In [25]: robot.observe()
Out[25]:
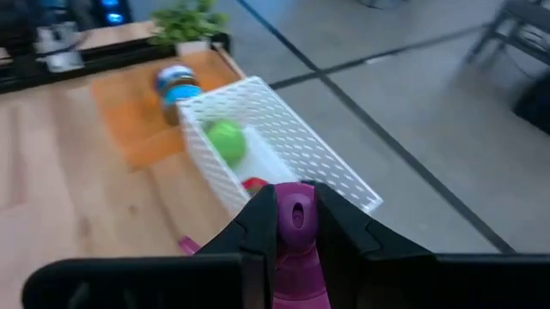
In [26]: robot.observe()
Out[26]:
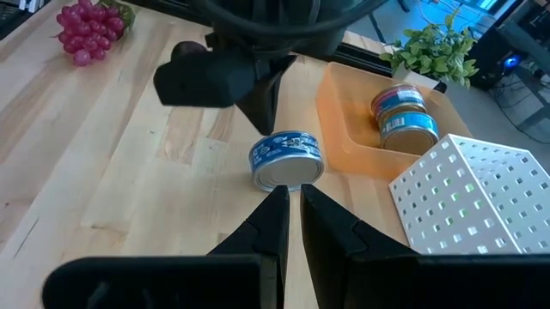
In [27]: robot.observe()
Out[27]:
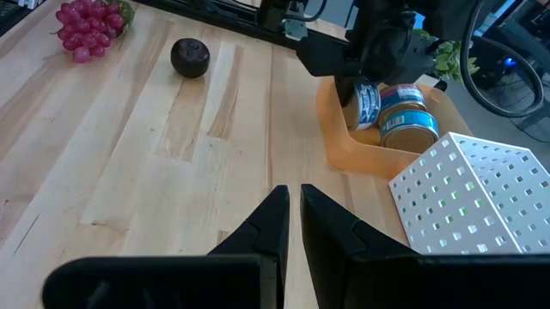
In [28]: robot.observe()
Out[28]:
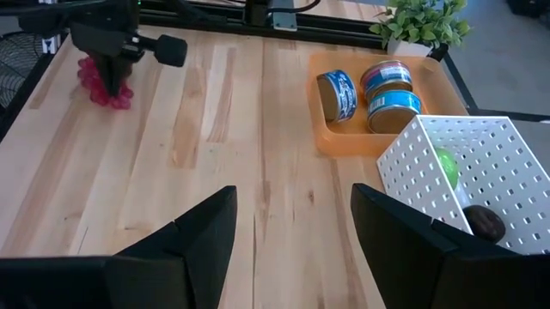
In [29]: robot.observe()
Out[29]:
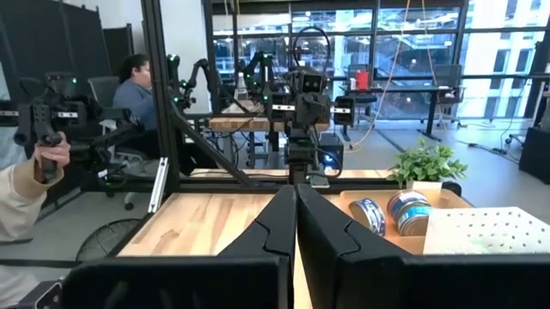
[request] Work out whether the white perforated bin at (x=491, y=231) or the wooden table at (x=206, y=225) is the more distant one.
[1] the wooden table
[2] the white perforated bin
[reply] 1
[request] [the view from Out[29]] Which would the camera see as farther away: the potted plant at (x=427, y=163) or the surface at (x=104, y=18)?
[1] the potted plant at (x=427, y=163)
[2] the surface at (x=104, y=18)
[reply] 2
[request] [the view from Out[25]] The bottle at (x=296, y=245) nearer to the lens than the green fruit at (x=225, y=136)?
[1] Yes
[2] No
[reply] 1
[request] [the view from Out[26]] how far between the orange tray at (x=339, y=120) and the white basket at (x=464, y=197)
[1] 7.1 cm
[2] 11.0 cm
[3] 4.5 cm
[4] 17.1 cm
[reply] 4
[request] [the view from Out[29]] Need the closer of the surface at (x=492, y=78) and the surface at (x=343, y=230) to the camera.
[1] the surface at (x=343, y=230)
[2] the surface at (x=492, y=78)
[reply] 1
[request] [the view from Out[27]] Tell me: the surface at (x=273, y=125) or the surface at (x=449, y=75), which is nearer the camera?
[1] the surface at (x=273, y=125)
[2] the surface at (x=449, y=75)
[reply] 1
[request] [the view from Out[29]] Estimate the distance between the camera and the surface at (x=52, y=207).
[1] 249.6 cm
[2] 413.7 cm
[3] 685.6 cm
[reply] 1
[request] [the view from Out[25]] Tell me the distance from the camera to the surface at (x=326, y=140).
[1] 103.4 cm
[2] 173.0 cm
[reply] 2
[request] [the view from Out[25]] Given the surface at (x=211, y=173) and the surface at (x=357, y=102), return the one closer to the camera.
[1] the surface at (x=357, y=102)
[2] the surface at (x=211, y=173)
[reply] 2
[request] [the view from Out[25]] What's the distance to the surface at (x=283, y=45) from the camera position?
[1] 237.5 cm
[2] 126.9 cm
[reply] 1
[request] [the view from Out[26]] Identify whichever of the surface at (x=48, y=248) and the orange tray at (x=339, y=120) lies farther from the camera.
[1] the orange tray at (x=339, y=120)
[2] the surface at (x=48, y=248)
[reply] 1
